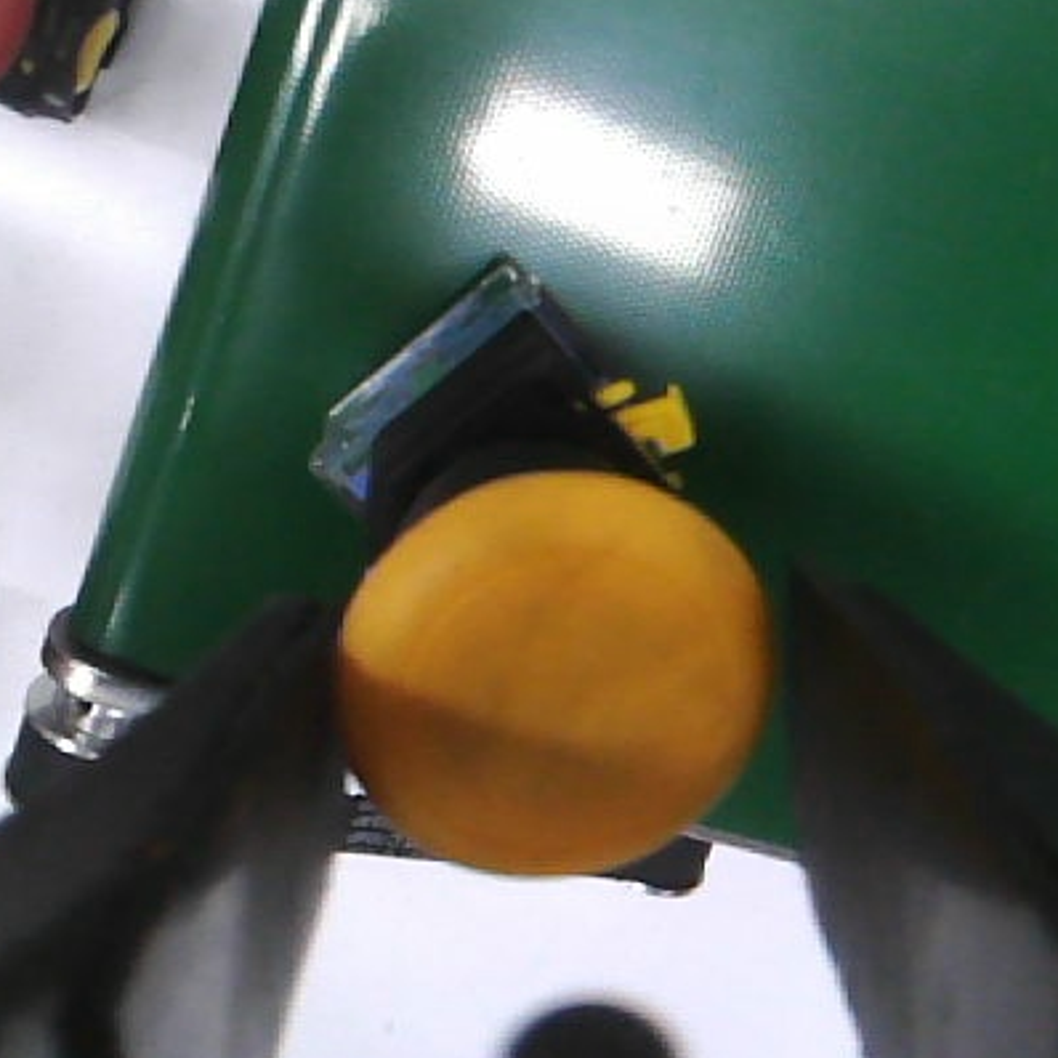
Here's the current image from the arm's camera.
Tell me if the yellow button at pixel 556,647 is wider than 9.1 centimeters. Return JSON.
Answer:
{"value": false}
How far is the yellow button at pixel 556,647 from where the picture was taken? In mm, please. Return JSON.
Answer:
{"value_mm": 110}
